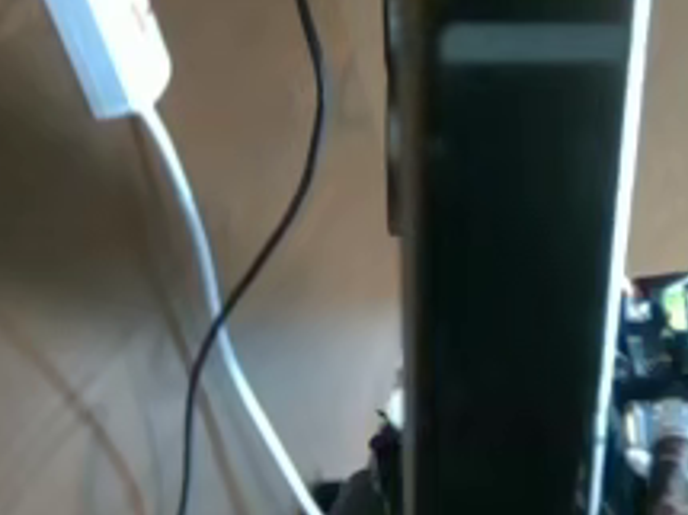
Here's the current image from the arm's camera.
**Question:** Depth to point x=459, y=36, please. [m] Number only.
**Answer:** 0.052

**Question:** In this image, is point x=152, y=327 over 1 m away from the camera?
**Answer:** no

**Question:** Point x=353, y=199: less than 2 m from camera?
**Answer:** yes

